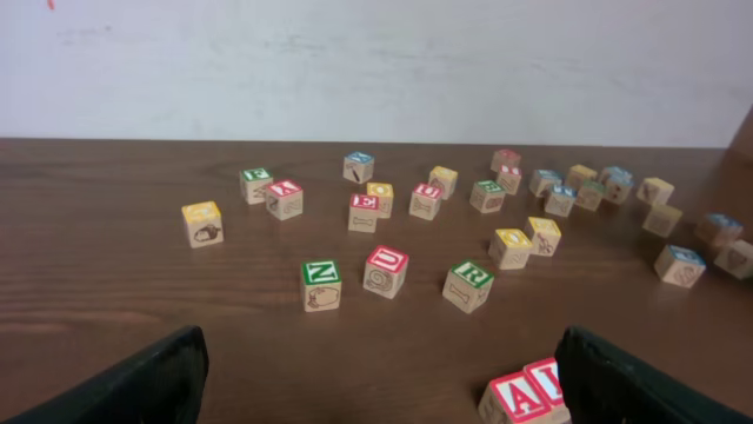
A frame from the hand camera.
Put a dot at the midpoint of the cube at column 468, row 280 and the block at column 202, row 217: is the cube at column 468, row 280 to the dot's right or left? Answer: right
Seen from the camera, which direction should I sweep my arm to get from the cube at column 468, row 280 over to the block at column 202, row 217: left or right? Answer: left
